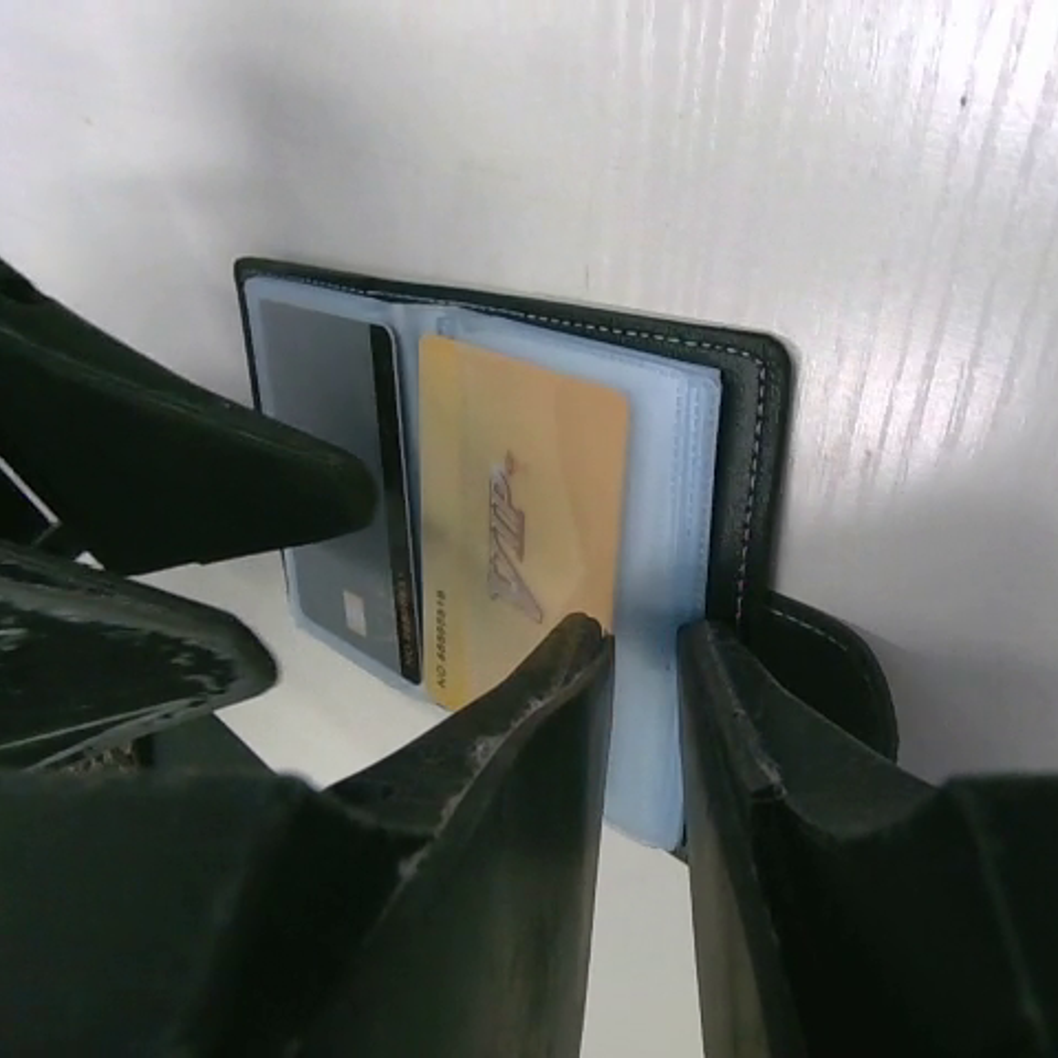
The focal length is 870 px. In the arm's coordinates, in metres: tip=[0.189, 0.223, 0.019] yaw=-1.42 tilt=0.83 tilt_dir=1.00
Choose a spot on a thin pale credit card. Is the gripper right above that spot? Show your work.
Thin pale credit card: pixel (521, 439)
Going straight down, the gripper lands at: (662, 621)
Error right in the image ≈ -0.033 m
Error up in the image ≈ 0.027 m
Image right, in the arm's axes = (cos(yaw), sin(yaw)) = (cos(-1.42), sin(-1.42)) = (0.150, -0.989)
Image up, in the arm's axes = (-sin(yaw), cos(yaw)) = (0.989, 0.150)
Move = error right * image right + error up * image up = -0.033 * (0.150, -0.989) + 0.027 * (0.989, 0.150) = (0.022, 0.037) m
Goal = tip + move = (0.189, 0.223) + (0.022, 0.037) = (0.211, 0.260) m
Length of the move = sqrt(0.022^2 + 0.037^2) = 0.043 m
Lined up (within 0.02 m)? 0.043 >= 0.02, so no
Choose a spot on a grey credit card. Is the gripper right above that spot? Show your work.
Grey credit card: pixel (325, 369)
Going straight down, the gripper lands at: (662, 621)
Error right in the image ≈ -0.099 m
Error up in the image ≈ 0.032 m
Image right, in the arm's axes = (cos(yaw), sin(yaw)) = (cos(-1.42), sin(-1.42)) = (0.150, -0.989)
Image up, in the arm's axes = (-sin(yaw), cos(yaw)) = (0.989, 0.150)
Move = error right * image right + error up * image up = -0.099 * (0.150, -0.989) + 0.032 * (0.989, 0.150) = (0.017, 0.103) m
Goal = tip + move = (0.189, 0.223) + (0.017, 0.103) = (0.206, 0.326) m
Length of the move = sqrt(0.017^2 + 0.103^2) = 0.104 m
Lined up (within 0.02 m)? 0.104 >= 0.02, so no
